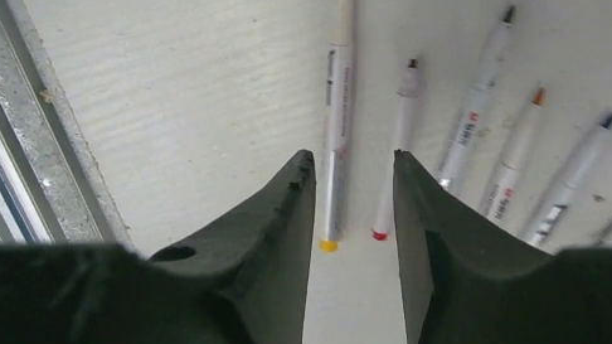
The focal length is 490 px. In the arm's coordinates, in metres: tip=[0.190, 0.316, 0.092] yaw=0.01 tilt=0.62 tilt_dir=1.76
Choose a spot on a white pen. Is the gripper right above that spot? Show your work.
White pen: pixel (409, 90)
Where the gripper would land: (377, 100)
Gap right in the image ≈ 0.014 m
Gap up in the image ≈ 0.006 m
Image right, in the arm's axes = (cos(yaw), sin(yaw)) = (cos(0.01), sin(0.01)) = (1.000, 0.010)
Image up, in the arm's axes = (-sin(yaw), cos(yaw)) = (-0.010, 1.000)
Move = gap right · image right + gap up · image up = 0.014 · (1.000, 0.010) + 0.006 · (-0.010, 1.000) = (0.014, 0.006) m
New position = tip + move = (0.190, 0.316) + (0.014, 0.006) = (0.204, 0.322) m
Distance to move = √(0.014² + 0.006²) = 0.015 m
Lined up (within 0.02 m)? 0.015 < 0.02, so yes
